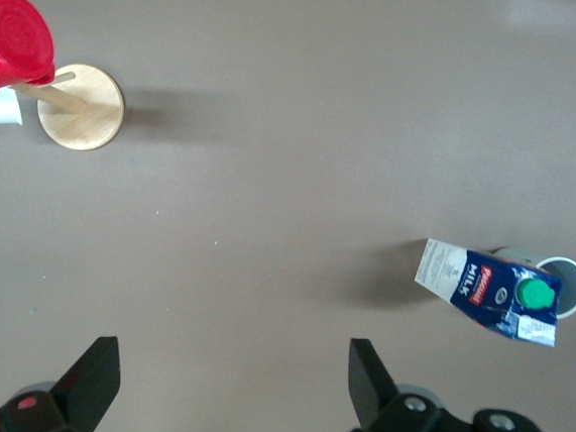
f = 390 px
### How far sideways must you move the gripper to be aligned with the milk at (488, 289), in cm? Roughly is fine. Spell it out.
Right by twenty-seven centimetres.

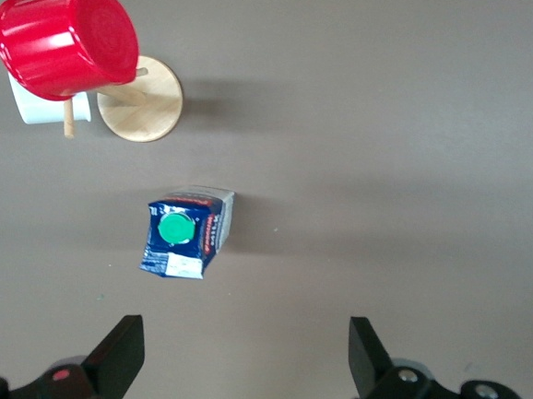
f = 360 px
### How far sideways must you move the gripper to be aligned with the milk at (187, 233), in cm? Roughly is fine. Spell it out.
Left by seven centimetres.

